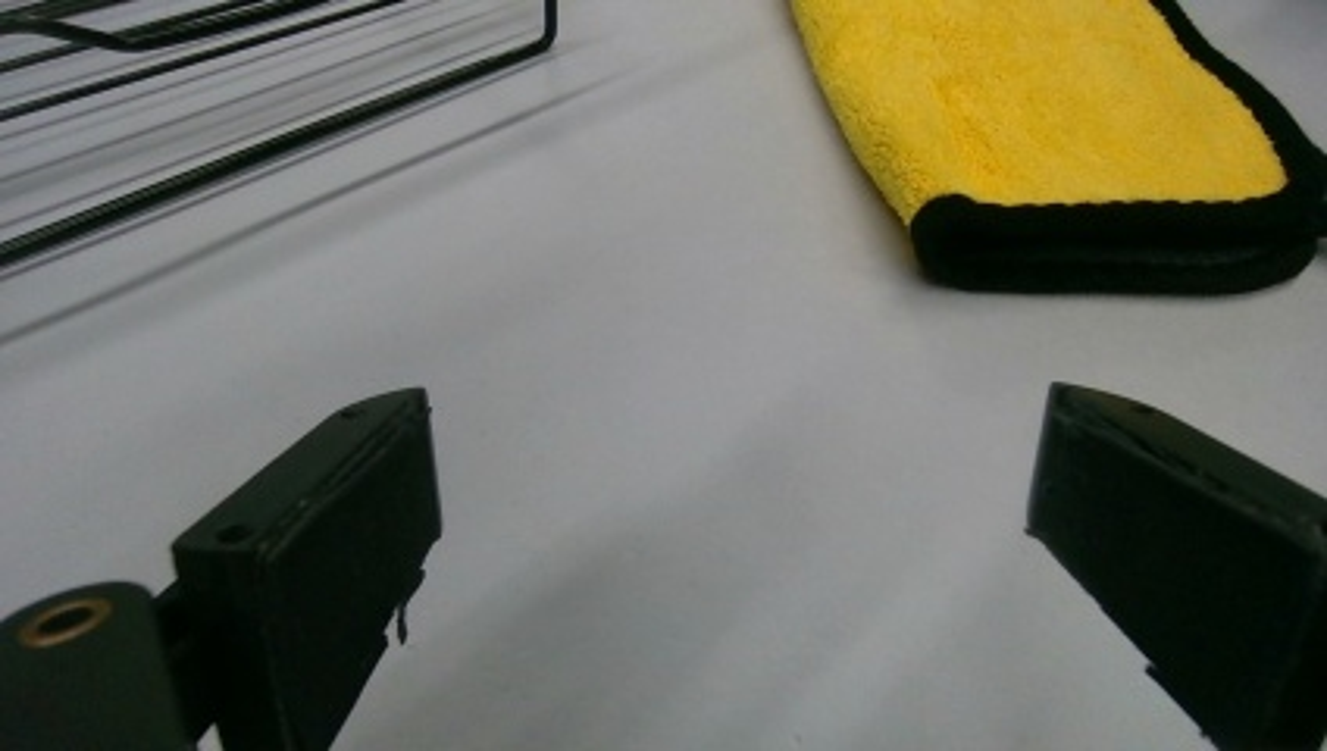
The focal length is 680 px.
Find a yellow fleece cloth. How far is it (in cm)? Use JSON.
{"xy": [1015, 101], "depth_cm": 21.8}
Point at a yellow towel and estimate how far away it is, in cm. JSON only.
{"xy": [1084, 161], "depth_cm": 20.2}
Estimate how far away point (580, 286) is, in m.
0.179
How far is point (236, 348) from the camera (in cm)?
16.0
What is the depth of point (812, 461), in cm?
15.6
